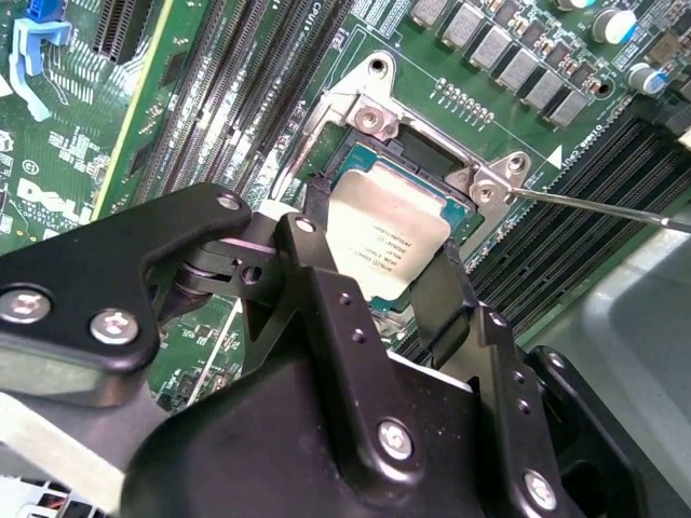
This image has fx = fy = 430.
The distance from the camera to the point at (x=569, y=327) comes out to 17.3 centimetres.
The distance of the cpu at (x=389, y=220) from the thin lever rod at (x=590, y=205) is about 5.9 centimetres.
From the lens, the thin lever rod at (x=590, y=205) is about 11.5 centimetres away.
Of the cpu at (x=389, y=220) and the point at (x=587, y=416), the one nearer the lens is the point at (x=587, y=416).
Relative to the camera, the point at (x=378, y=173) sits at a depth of 13.7 centimetres.
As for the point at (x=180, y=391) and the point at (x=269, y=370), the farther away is the point at (x=180, y=391).
